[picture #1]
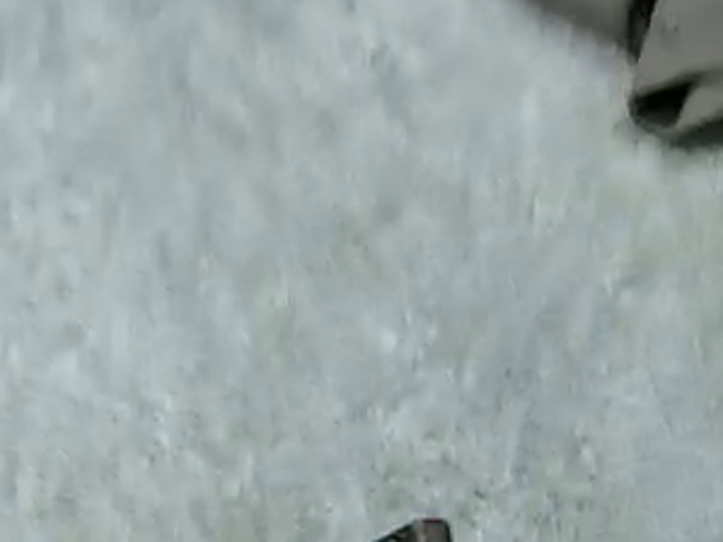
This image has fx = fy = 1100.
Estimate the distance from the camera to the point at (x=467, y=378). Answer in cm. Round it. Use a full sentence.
Looking through the camera, the point at (x=467, y=378) is about 21 centimetres away.
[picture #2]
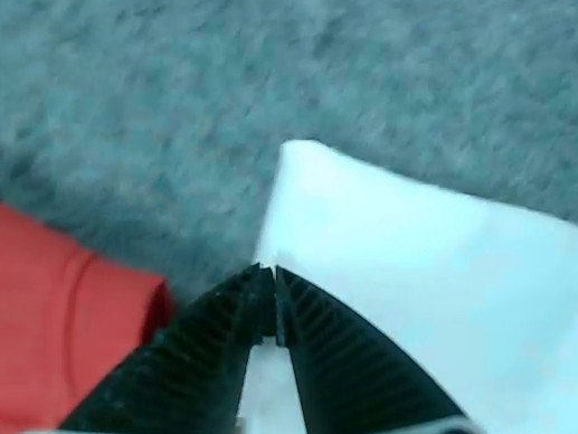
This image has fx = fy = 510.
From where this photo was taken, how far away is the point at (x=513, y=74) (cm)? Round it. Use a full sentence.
The range from the camera to the point at (x=513, y=74) is 15 centimetres.
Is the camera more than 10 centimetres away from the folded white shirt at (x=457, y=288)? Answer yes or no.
yes
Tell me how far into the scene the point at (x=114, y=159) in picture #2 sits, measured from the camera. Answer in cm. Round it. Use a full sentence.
The distance from the camera to the point at (x=114, y=159) in picture #2 is 14 centimetres.
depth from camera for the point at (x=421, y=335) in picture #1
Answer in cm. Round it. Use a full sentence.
The estimated depth of the point at (x=421, y=335) in picture #1 from the camera is 21 centimetres.
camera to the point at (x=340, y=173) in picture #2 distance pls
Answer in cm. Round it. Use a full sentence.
The photo places the point at (x=340, y=173) in picture #2 at a depth of 13 centimetres.
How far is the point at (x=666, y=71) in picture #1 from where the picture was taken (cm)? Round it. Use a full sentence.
The point at (x=666, y=71) in picture #1 has a depth from the camera of 20 centimetres.
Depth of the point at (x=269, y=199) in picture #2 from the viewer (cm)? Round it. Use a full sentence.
The distance from the camera to the point at (x=269, y=199) in picture #2 is 15 centimetres.
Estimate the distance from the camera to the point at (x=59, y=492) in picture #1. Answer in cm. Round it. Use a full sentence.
The z-distance from the camera to the point at (x=59, y=492) in picture #1 is 22 centimetres.
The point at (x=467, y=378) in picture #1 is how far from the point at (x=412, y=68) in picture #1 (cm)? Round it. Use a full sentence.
distance from the point at (x=412, y=68) in picture #1 to the point at (x=467, y=378) in picture #1 is roughly 6 centimetres
